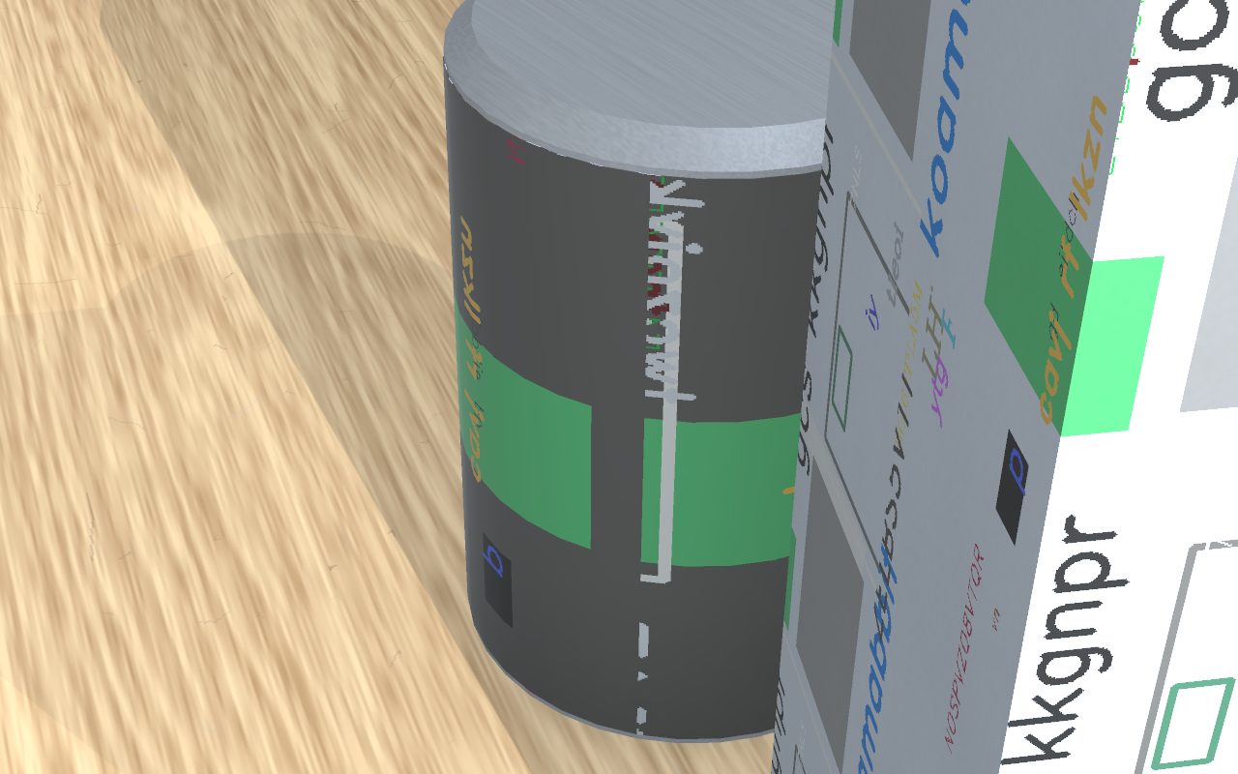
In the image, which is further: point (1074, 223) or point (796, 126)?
point (796, 126)

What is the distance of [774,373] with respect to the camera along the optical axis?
0.26 m

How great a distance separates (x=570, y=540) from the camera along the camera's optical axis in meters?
0.28

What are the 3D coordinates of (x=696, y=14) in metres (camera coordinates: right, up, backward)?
(0.011, 0.052, -0.270)

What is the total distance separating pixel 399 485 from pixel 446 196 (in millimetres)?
105

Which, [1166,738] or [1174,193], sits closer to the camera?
[1174,193]

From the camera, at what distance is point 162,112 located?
0.47 meters

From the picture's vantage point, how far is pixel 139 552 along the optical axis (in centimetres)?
34.3

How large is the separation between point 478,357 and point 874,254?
0.342 feet

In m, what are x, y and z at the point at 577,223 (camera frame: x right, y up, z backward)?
(-0.005, 0.021, -0.252)

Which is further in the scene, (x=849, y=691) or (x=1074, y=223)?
(x=849, y=691)

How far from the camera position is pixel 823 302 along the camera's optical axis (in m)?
0.21

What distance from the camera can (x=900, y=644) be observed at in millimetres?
192

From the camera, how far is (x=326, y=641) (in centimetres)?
32.6

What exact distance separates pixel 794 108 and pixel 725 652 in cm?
8.7

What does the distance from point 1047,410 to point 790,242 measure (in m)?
0.11

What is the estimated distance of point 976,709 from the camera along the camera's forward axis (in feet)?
0.56
